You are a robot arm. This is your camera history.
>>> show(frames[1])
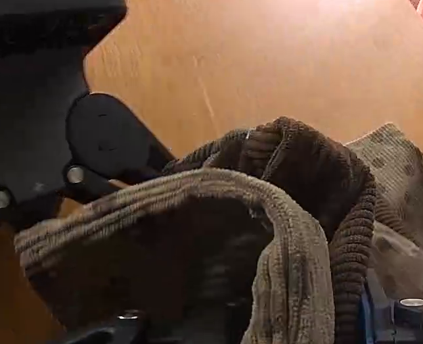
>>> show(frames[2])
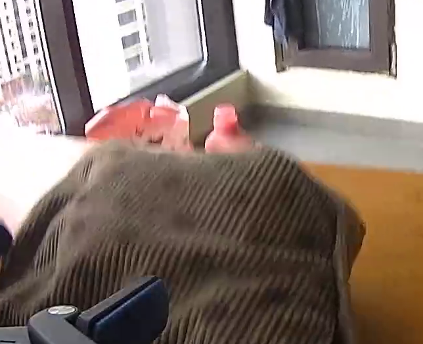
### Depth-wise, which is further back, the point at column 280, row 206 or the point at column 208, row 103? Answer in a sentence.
The more distant is the point at column 208, row 103.

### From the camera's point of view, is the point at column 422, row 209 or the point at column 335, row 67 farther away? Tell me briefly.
the point at column 335, row 67

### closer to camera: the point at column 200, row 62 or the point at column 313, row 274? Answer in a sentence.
The nearer one is the point at column 313, row 274.

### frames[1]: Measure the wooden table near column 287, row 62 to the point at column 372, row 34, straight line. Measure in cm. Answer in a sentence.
They're about 10.9 cm apart.

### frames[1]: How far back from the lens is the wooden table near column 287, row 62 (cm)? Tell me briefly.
39.1 cm, roughly.

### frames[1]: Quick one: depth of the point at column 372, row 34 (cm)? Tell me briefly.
Around 43.7 cm.

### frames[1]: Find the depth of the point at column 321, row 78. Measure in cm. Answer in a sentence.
I'd say 38.7 cm.

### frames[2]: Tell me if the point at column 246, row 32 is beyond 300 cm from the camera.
No

